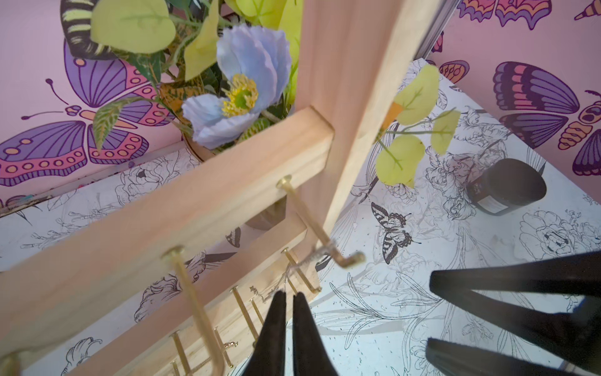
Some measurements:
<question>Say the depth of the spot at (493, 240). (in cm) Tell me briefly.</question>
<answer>I'd say 33.6 centimeters.</answer>
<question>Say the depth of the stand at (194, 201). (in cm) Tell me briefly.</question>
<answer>I'd say 6.0 centimeters.</answer>
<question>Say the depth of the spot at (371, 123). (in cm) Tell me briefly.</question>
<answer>I'd say 6.1 centimeters.</answer>
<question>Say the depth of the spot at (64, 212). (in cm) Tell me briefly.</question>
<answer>I'd say 33.0 centimeters.</answer>
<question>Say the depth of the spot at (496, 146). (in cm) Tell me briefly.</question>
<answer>I'd say 42.4 centimeters.</answer>
